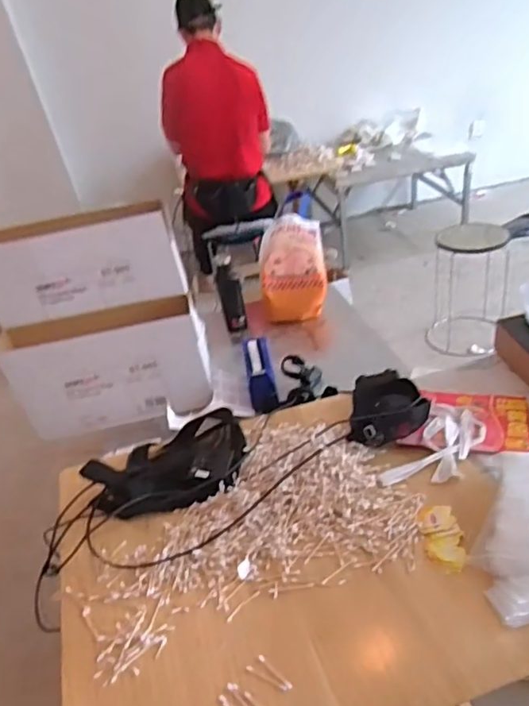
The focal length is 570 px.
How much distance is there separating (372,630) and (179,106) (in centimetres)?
212.3

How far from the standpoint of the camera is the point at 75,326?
54.93 inches

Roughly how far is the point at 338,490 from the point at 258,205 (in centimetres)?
168.4

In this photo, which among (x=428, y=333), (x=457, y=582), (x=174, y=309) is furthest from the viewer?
(x=428, y=333)

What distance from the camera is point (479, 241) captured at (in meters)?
2.150

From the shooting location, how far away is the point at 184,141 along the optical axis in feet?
8.086

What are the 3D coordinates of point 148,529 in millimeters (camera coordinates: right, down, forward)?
(-212, 324, 1023)

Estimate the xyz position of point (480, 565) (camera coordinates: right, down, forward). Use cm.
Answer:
(34.0, 33.1, 81.1)

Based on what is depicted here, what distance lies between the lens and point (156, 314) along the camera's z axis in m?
1.380

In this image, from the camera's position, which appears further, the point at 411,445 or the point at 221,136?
the point at 221,136

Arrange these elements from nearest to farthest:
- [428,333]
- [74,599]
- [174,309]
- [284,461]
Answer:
1. [74,599]
2. [284,461]
3. [174,309]
4. [428,333]

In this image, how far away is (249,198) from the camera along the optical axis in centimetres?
240.1

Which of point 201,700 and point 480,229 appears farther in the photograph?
point 480,229

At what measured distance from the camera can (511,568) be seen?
0.788 metres

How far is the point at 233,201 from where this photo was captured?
7.943ft

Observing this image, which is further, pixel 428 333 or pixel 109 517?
pixel 428 333

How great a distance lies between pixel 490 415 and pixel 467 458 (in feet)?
0.431

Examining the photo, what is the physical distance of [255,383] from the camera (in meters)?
1.374

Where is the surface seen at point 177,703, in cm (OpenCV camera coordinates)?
(-12.5, 47.8, 71.1)

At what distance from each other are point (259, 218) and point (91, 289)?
1.229m

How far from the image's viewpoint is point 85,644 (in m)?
0.813

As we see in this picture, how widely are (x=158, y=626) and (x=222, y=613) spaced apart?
99 mm

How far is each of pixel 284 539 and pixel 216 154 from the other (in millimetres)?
1767
